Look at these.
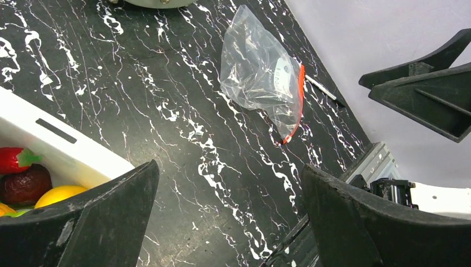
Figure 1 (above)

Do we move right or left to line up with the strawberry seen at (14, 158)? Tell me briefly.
Left, no doubt.
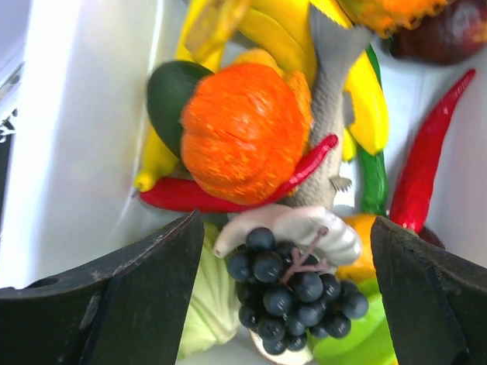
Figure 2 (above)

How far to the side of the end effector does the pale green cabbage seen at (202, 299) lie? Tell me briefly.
55 mm left, more or less.
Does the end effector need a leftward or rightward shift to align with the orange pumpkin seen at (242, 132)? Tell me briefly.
Looks like left.
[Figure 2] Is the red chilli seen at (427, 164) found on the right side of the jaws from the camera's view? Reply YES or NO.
YES
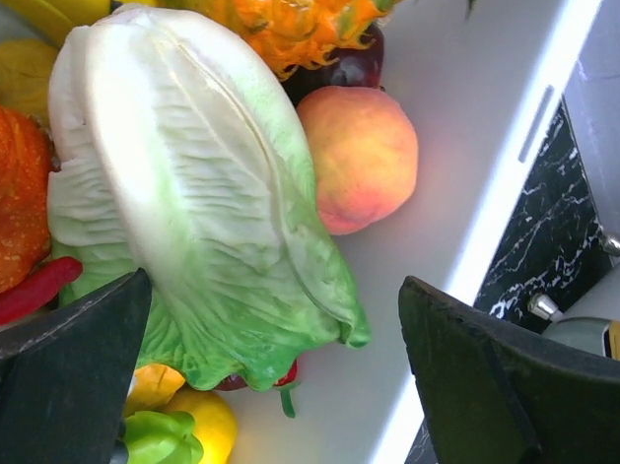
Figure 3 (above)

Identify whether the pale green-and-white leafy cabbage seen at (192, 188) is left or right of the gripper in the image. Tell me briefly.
Left, judging by the image.
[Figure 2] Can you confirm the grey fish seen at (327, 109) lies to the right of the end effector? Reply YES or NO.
YES
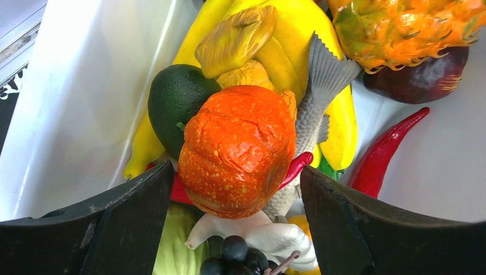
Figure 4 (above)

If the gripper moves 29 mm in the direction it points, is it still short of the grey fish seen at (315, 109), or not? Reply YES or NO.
YES
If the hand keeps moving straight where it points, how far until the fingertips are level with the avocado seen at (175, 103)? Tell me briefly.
40 mm in the pointing direction.
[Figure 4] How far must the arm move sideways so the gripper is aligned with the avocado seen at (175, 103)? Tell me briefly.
Around 40 mm left.
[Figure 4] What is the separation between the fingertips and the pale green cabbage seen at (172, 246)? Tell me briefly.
approx 83 mm
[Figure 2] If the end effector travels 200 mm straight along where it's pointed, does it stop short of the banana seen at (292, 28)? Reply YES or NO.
NO
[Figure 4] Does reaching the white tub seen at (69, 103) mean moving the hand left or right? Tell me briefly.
The answer is left.
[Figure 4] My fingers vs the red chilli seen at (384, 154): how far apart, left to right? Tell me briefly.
158 mm right to line up with the red chilli seen at (384, 154).
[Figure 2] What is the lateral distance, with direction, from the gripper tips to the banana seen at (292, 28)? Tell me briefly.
Should be 3 mm right.
